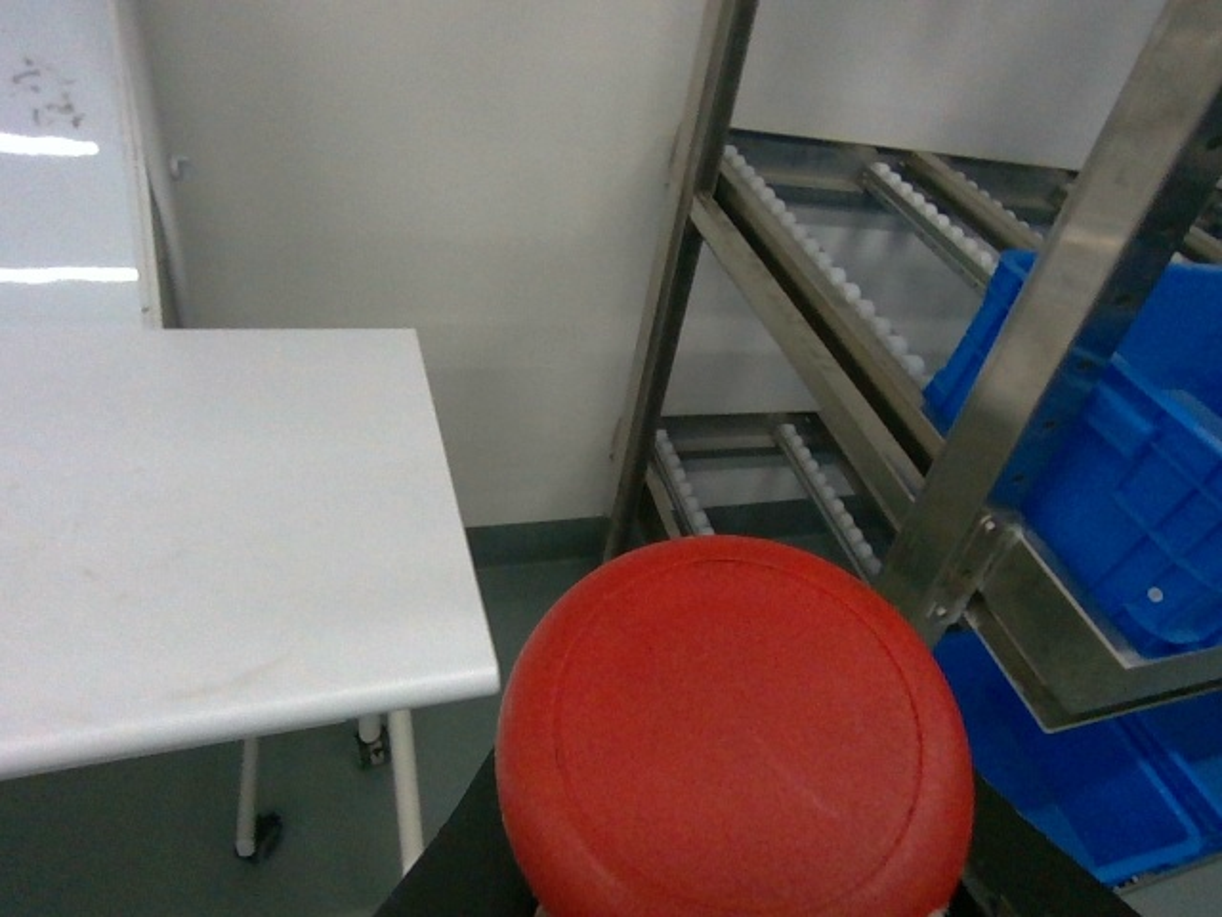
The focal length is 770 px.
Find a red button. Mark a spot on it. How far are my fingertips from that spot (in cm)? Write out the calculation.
Where the fingertips would meet: pixel (696, 648), depth ≈ 10.0 cm
Red button: pixel (737, 728), depth ≈ 6.1 cm
Ahead = object depth − fingertip depth = 6.1 − 10.0 = -3.9 cm
Right of the fingertips ≈ 0.0 cm
Down from the fingertips ≈ -0.2 cm
Total distance = √(ahead² + right² + down²) = √((-3.9)² + 0.0² + (-0.2)²) = 3.9 cm
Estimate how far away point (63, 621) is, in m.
0.489
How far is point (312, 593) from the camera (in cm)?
54.3
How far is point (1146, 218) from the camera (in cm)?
46.5
